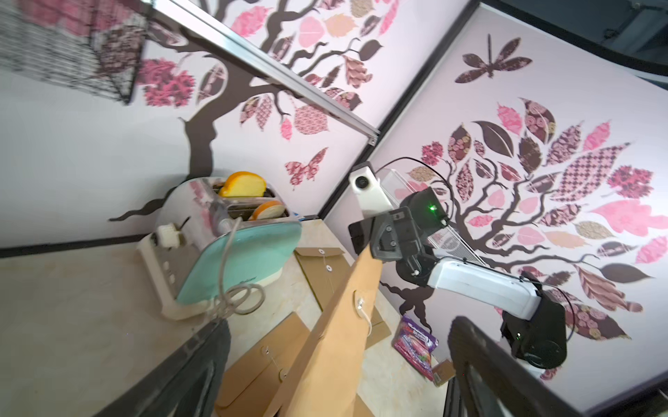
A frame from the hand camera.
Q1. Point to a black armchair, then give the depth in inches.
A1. I can't answer that: there isn't a black armchair in the photo.

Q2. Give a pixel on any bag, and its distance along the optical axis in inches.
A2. column 332, row 343, 6.6 inches

